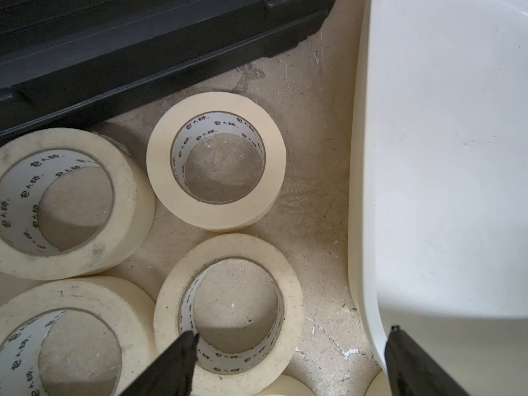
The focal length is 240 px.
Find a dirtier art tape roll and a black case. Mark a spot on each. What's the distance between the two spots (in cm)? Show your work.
Dirtier art tape roll: pixel (41, 152), depth ≈ 18.5 cm
Black case: pixel (68, 63), depth ≈ 16.5 cm
Difference across the image ≈ 6.6 cm
Depth difference = 18.5 − 16.5 = 2.0 cm
Total distance = √(difference across the image² + depth difference²) = √(6.6² + 2.0²) = 6.9 cm
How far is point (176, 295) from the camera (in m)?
0.18
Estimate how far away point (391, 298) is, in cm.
23.9
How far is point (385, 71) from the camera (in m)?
0.29
